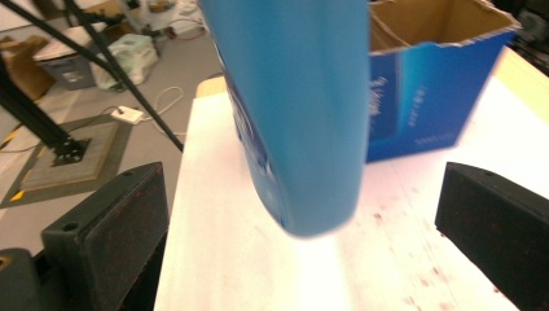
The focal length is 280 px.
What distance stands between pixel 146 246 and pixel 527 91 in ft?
1.820

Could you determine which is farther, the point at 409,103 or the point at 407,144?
the point at 407,144

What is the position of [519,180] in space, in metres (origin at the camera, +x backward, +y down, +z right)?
(-0.322, 0.030, 0.283)

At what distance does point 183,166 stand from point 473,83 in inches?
15.09

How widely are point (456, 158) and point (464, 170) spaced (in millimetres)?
322

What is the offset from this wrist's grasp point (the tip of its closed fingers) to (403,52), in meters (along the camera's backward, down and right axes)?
(-0.138, -0.098, 0.107)

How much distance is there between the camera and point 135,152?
1467 millimetres

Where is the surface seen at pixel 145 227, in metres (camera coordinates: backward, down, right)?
(-0.080, 0.021, -0.036)

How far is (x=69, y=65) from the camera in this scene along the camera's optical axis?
6.424 ft

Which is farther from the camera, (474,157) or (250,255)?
(474,157)

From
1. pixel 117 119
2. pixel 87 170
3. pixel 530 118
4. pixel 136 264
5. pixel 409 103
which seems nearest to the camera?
pixel 136 264

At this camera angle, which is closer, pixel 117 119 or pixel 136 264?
pixel 136 264

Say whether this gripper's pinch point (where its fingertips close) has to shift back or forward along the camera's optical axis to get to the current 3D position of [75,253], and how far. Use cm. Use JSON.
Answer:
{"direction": "back", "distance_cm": 5.9}

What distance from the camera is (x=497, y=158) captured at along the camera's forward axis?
0.345m

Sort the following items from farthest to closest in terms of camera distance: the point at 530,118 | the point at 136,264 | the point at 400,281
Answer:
1. the point at 530,118
2. the point at 400,281
3. the point at 136,264

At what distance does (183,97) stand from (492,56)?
65.13 inches

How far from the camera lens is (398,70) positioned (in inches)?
10.43

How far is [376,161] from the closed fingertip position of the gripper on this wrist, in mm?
287

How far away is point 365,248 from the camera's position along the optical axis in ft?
0.994

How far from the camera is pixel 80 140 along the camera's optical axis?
1623 millimetres

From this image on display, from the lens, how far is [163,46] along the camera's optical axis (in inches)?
88.12

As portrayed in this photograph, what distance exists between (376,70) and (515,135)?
24.6cm

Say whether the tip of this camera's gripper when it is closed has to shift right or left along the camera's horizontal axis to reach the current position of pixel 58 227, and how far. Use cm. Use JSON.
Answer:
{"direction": "left", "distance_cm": 5.1}

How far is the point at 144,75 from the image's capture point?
194.8 centimetres

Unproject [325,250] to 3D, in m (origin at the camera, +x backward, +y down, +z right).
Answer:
(-0.309, 0.105, 0.057)

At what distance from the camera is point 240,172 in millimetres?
402

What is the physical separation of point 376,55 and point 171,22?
238.4 cm
